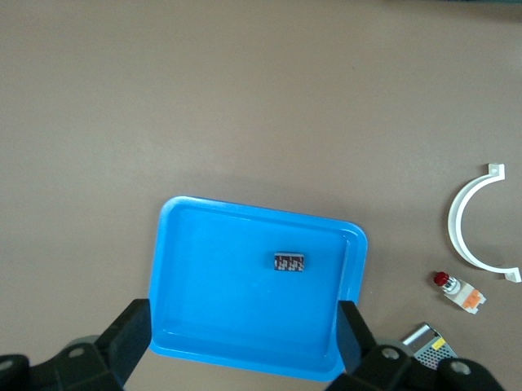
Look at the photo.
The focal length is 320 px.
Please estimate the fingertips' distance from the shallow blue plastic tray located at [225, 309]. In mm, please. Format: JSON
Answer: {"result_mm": 396}
